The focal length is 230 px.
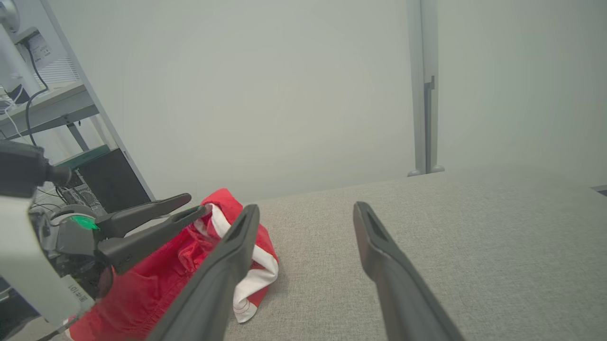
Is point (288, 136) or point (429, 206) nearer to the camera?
point (429, 206)

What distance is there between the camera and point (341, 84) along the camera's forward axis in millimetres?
629

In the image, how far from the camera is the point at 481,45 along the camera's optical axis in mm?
542

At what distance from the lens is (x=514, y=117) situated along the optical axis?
1.999ft

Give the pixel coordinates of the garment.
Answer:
[189,264]

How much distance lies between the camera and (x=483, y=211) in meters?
0.294

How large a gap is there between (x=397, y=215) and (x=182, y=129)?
2.320 feet

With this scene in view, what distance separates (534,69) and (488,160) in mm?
247

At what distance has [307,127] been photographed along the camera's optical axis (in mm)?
694

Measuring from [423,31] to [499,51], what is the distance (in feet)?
0.630

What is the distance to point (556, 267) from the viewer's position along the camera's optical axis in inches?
7.98

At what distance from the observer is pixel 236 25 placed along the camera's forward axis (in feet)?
1.940

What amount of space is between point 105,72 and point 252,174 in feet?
1.758

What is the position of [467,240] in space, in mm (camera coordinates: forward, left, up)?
(257, -183, -55)

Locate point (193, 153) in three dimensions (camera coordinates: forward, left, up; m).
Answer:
(0.783, 0.371, 0.125)

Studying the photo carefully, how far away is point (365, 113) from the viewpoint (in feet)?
2.151

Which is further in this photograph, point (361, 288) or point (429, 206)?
point (429, 206)

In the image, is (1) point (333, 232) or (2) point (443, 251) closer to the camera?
(2) point (443, 251)
